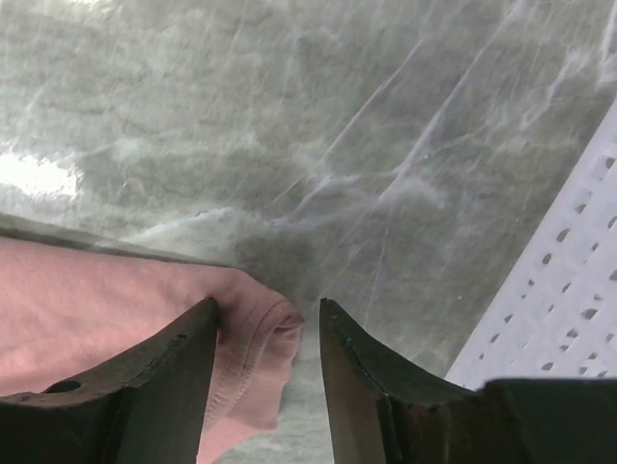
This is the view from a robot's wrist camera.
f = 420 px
Prompt: To centre the pink fabric at pixel x=26, y=314 in a zoomed-in view, which direction should the image itself be dragged, left or right?
Response: Right

Prompt: If the image were rotated by two quarter turns, would the white perforated plastic basket at pixel x=548, y=325 sit on the right or left?
Response: Left

Prompt: Which side edge of the image is the pink fabric at pixel x=26, y=314 close to, right or left?
Response: Left

